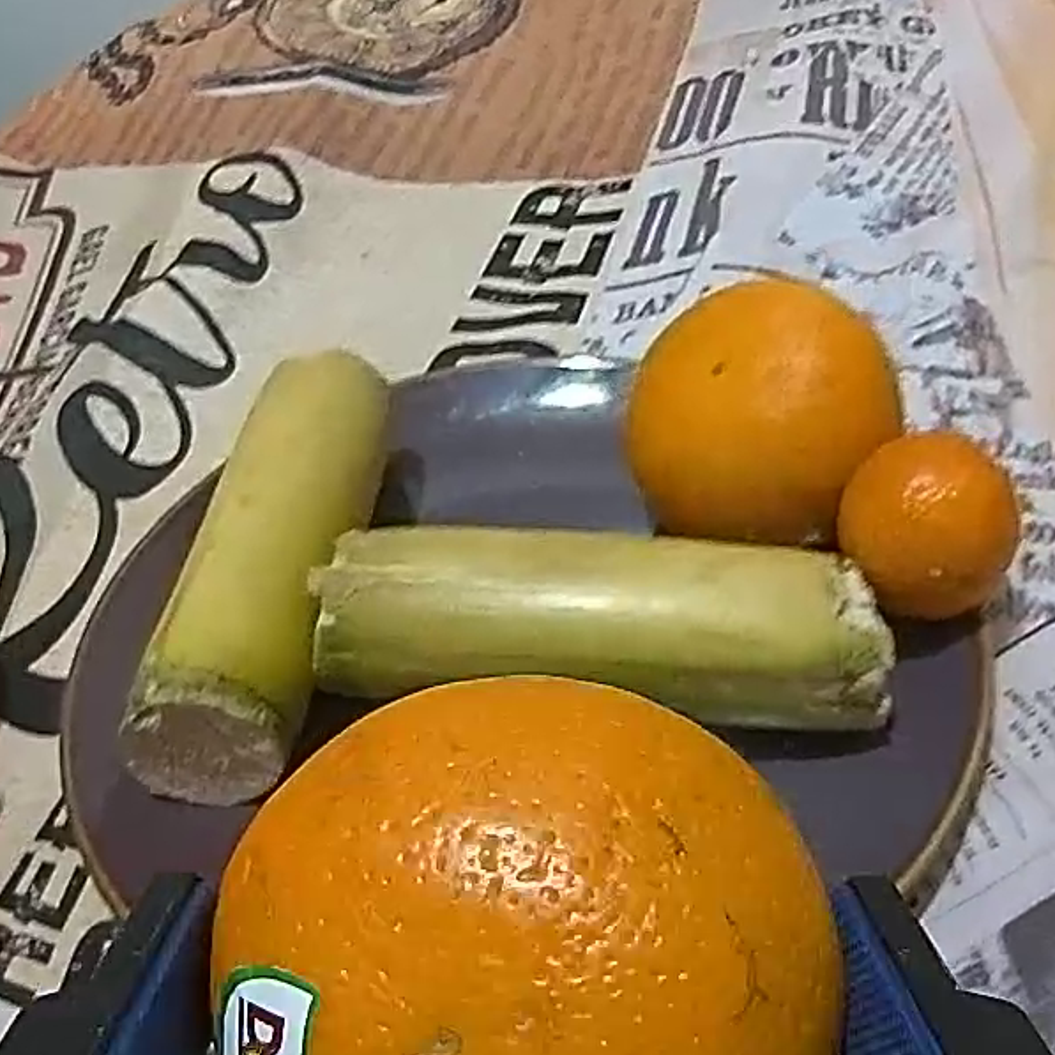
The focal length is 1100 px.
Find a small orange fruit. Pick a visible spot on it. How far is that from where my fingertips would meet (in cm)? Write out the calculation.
Where the fingertips would meet: pixel (521, 928), depth ≈ 12.9 cm
Small orange fruit: pixel (767, 393), depth ≈ 21.5 cm
Forward = object depth - fingertip depth = 21.5 - 12.9 = 8.6 cm
Right of the fingertips ≈ 5.1 cm
Down from the fingertips ≈ -8.4 cm
Total distance = sqrt(forward^2 + right^2 + down^2) = sqrt(8.6^2 + 5.1^2 + (-8.4)^2) = 13.1 cm
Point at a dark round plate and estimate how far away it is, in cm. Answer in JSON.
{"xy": [481, 440], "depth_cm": 27.6}
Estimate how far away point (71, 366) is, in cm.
34.8
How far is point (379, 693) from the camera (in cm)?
21.7
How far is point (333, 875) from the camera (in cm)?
9.6
